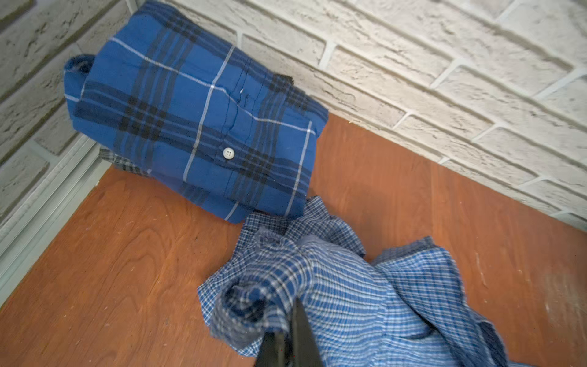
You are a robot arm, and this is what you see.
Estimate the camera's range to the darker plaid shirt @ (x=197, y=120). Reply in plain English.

The z-distance from the camera to the darker plaid shirt @ (x=197, y=120) is 22.2cm.

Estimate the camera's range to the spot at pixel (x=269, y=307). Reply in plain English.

The z-distance from the camera to the spot at pixel (x=269, y=307) is 8.2cm.

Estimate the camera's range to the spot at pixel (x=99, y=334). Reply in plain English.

The z-distance from the camera to the spot at pixel (x=99, y=334) is 21.9cm.

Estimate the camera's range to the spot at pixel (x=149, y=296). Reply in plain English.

The z-distance from the camera to the spot at pixel (x=149, y=296) is 24.1cm.

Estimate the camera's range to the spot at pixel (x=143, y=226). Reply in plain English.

The z-distance from the camera to the spot at pixel (x=143, y=226) is 26.5cm.

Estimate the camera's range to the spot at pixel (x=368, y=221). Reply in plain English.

The z-distance from the camera to the spot at pixel (x=368, y=221) is 34.9cm.

